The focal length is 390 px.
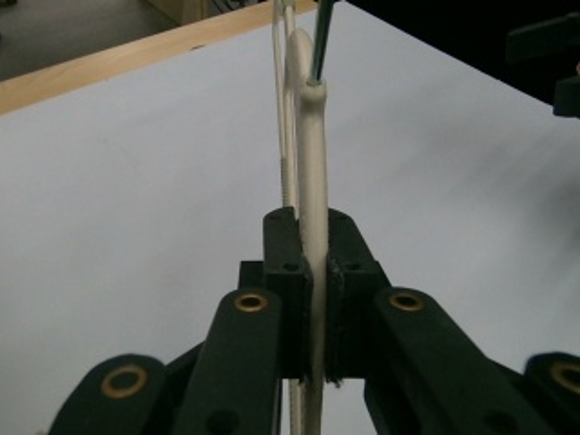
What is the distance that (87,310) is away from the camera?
0.261m

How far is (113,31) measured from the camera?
1.645 meters

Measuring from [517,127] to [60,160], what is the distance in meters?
0.471

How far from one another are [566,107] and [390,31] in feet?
1.205

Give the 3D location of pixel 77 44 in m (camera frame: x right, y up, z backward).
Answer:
(-0.880, 0.716, -1.558)

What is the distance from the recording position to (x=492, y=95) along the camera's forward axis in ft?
1.582

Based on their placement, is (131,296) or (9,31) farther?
(9,31)

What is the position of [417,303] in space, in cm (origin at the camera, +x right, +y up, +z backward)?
(2.3, -1.6, -7.3)

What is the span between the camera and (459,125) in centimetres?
43.8

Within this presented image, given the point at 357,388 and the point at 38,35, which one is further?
the point at 38,35

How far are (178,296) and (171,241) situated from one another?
4.9 cm

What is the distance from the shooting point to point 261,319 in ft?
0.220

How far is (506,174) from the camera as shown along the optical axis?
39.6 cm

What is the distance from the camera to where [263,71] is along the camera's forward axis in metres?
0.469

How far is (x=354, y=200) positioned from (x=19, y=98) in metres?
0.389

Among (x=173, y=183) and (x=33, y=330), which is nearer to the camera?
(x=33, y=330)

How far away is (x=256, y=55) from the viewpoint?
0.490 m
